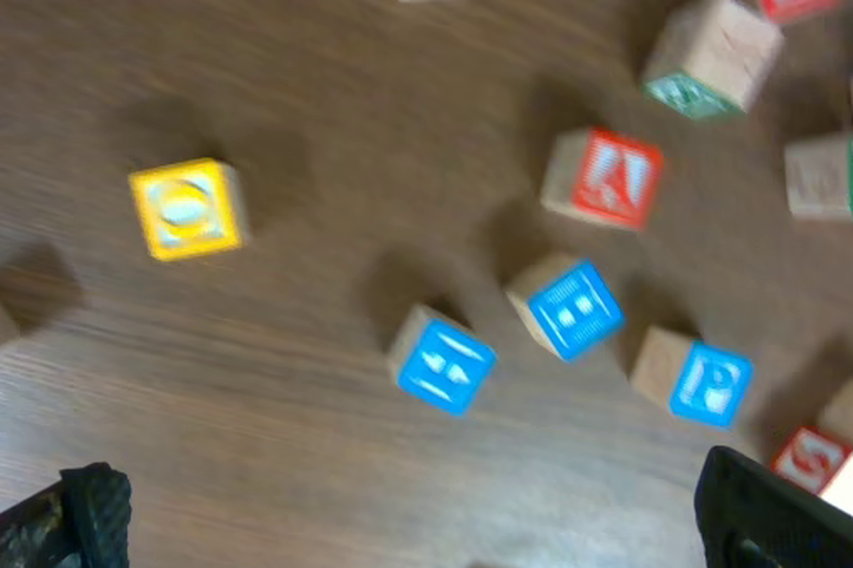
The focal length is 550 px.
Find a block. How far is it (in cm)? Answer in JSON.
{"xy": [188, 196], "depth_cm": 19.1}
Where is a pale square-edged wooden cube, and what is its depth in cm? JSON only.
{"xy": [721, 44], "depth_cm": 20.1}
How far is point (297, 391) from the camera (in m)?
0.239
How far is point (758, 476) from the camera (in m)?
0.076
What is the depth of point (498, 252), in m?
0.238
